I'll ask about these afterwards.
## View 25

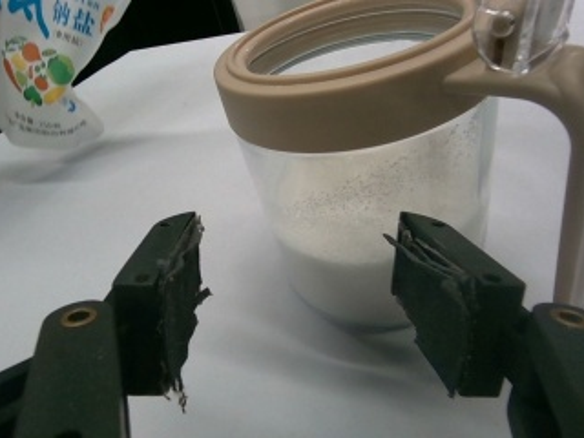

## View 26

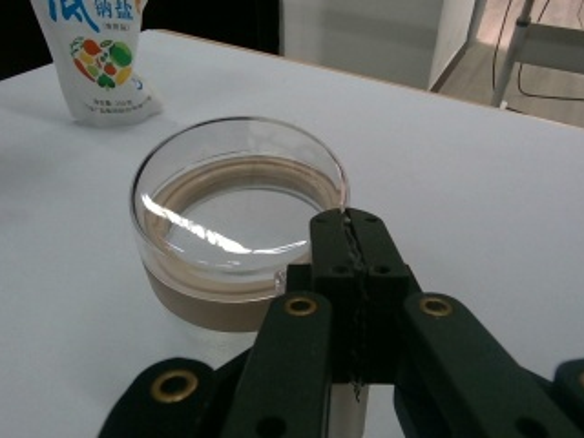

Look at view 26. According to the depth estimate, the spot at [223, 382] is 0.061 m from the camera.
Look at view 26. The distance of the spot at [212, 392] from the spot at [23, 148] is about 0.397 m.
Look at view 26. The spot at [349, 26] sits 1.687 m from the camera.
